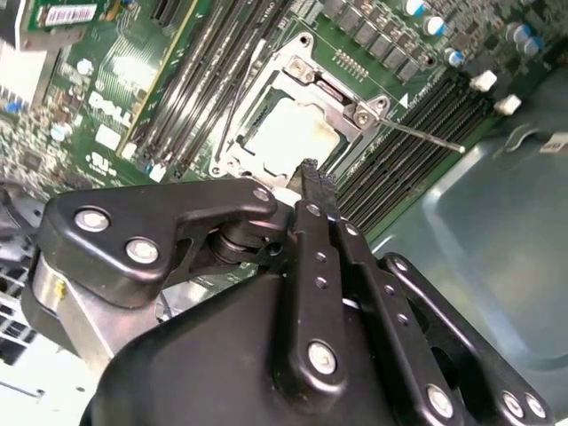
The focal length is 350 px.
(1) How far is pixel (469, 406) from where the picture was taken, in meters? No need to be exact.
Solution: 0.08 m
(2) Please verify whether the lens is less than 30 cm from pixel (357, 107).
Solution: yep
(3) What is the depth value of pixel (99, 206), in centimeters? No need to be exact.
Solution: 7 cm
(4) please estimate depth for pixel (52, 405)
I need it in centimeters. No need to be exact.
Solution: 23 cm
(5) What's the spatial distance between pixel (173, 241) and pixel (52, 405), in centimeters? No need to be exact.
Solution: 24 cm
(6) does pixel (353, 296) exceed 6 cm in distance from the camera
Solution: yep
